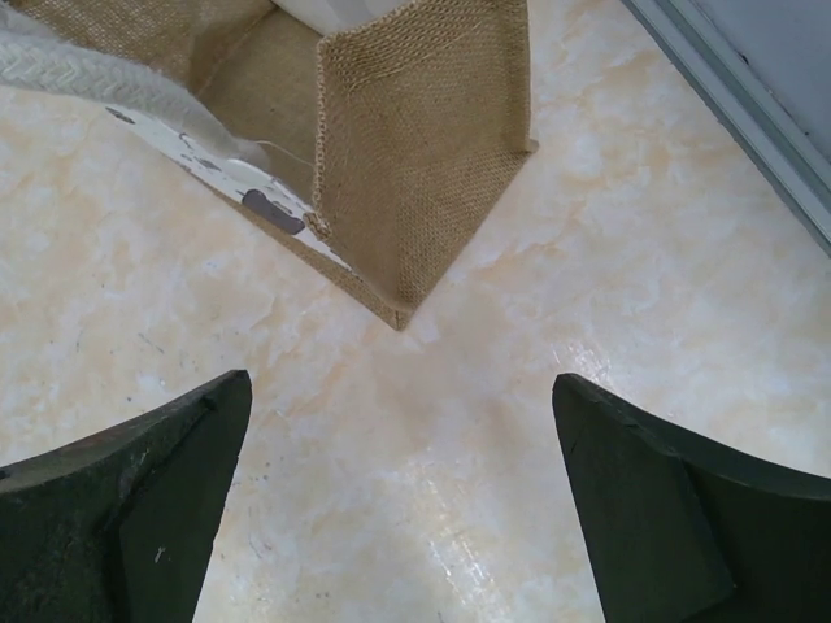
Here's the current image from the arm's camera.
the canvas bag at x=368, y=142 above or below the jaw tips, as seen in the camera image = Above
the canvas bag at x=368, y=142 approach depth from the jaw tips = 9.5 centimeters
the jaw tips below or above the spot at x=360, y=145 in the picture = Below
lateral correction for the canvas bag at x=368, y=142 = Left
